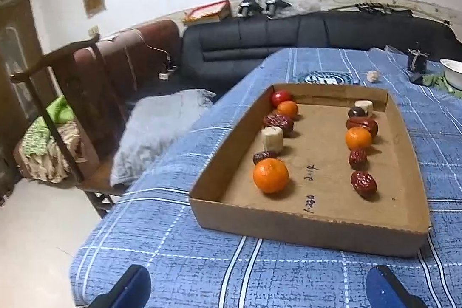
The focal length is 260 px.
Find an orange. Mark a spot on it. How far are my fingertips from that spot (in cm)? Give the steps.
Where the fingertips would meet: pixel (256, 258), depth: about 13.1 cm
Orange: pixel (272, 176), depth: about 24.3 cm
Ahead = object depth - fingertip depth = 24.3 - 13.1 = 11.2 cm
Right of the fingertips: about 1.4 cm
Down from the fingertips: about -4.7 cm
Distance = sqrt(ahead^2 + right^2 + down^2) = sqrt(11.2^2 + 1.4^2 + (-4.7)^2) = 12.2 cm
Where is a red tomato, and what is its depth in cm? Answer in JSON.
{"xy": [281, 96], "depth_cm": 40.2}
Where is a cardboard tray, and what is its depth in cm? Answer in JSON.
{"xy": [321, 199], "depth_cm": 24.4}
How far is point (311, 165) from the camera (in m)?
0.29
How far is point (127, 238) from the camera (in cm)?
22.3
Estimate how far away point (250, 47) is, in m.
1.39
